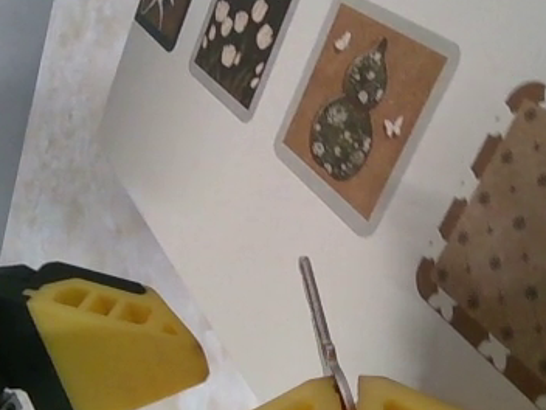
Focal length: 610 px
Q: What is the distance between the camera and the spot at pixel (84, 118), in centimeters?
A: 47.8 centimetres.
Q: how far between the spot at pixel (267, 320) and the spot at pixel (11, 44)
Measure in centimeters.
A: 59.9 centimetres.
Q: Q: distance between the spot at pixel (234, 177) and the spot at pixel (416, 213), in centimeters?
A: 5.8 centimetres.
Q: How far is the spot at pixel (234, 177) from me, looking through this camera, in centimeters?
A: 15.0 centimetres.
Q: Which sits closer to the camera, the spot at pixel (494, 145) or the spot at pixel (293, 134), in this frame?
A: The spot at pixel (494, 145).
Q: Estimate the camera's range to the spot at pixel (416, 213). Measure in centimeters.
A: 10.3 centimetres.
